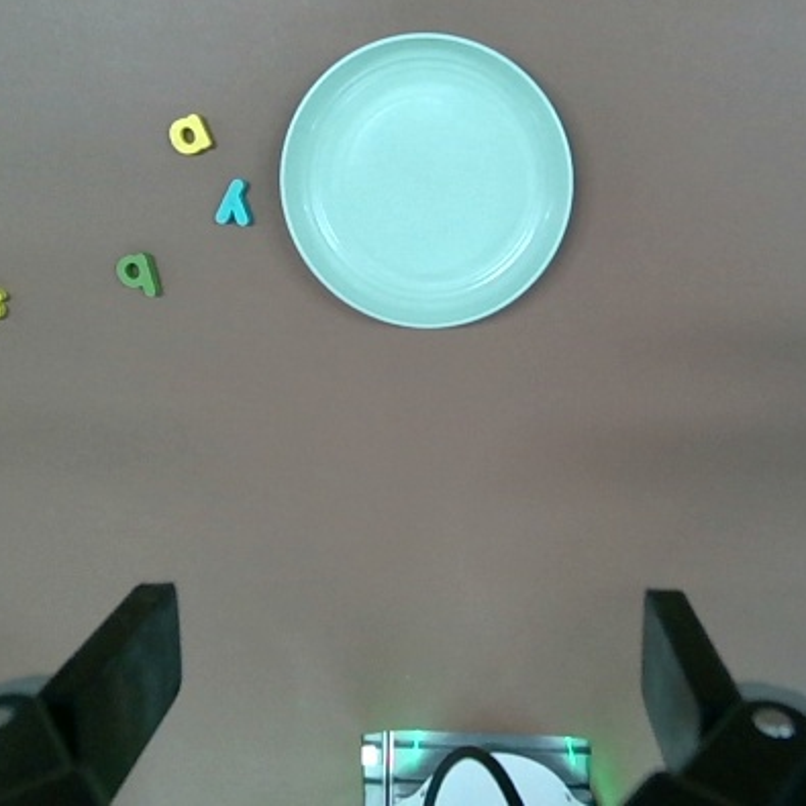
### What about the blue plate located at 427,172, within 13 inches of the jaw tips?
A. No
B. Yes
A

